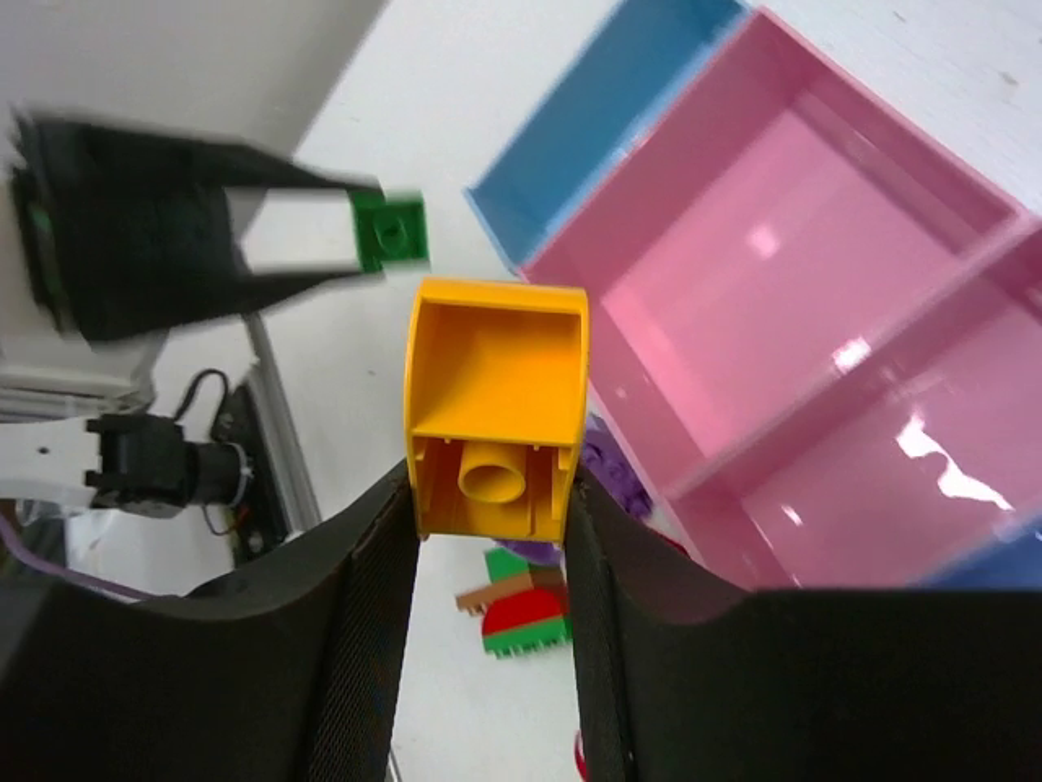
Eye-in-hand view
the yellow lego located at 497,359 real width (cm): 3.3
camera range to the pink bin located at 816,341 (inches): 12.1
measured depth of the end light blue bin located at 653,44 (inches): 14.1
